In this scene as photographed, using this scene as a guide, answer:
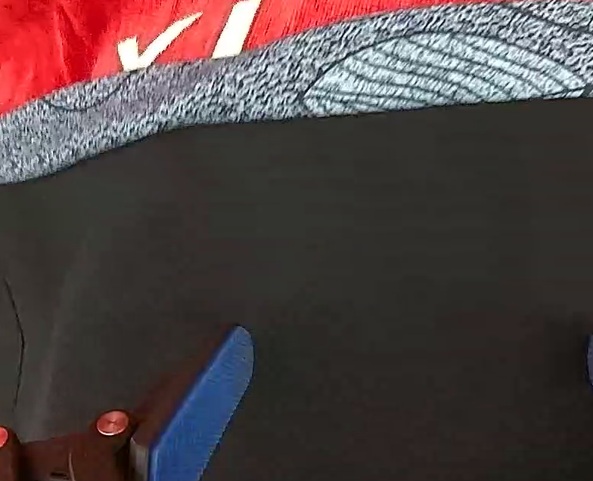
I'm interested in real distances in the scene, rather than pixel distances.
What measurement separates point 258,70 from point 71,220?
0.110m

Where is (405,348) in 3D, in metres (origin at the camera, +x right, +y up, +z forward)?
(0.029, -0.031, 0.127)

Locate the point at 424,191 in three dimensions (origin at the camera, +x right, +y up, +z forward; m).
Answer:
(0.038, 0.015, 0.135)

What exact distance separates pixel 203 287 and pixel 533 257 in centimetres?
10.6

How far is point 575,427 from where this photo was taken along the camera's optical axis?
10.3 cm

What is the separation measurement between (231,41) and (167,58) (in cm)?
3.4

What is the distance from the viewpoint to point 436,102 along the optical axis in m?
0.140

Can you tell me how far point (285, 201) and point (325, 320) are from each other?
0.041m

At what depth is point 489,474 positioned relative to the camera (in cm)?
10.9

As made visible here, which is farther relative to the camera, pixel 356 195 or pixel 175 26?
pixel 175 26

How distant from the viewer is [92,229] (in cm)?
19.0

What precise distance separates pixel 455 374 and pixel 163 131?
14.4cm

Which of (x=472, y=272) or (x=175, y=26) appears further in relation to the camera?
(x=175, y=26)

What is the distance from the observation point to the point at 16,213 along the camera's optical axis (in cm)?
22.1

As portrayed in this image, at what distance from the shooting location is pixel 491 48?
0.434 feet

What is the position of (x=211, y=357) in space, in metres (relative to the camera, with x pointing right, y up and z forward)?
(-0.021, -0.027, 0.107)

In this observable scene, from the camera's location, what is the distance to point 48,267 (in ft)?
0.653

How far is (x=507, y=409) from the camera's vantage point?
0.111 metres

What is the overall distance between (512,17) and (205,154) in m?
0.120

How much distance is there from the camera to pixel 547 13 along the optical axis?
125 millimetres

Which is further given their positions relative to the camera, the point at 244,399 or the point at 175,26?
the point at 175,26
